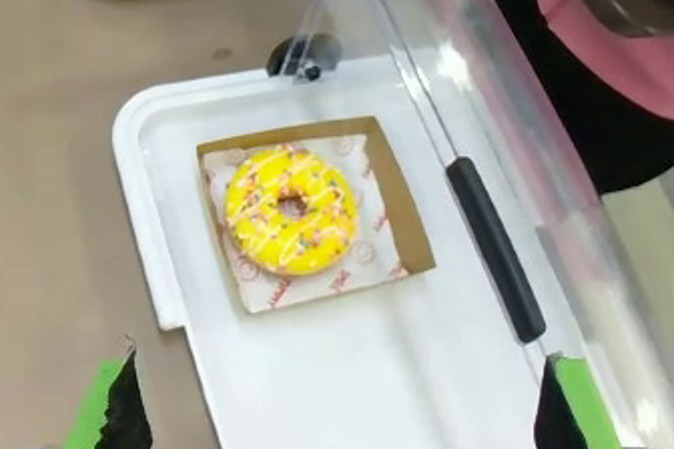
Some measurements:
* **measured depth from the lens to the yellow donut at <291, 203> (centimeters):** 50.1
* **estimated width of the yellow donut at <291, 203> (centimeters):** 9.0
